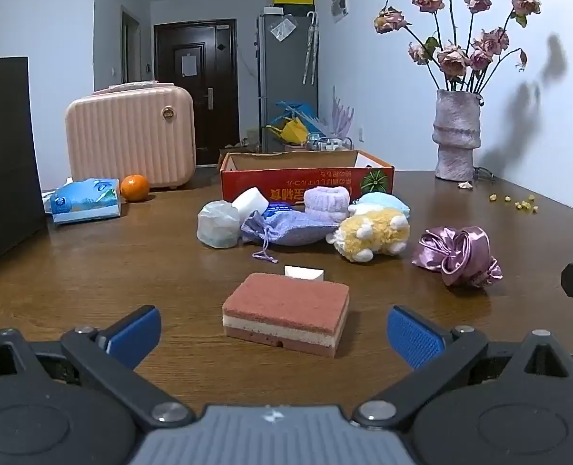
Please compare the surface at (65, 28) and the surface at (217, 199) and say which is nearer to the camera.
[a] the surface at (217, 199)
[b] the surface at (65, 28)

a

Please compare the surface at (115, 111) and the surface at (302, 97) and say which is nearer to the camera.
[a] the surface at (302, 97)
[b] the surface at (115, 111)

b

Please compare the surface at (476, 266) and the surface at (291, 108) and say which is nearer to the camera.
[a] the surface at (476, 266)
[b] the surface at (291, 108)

a

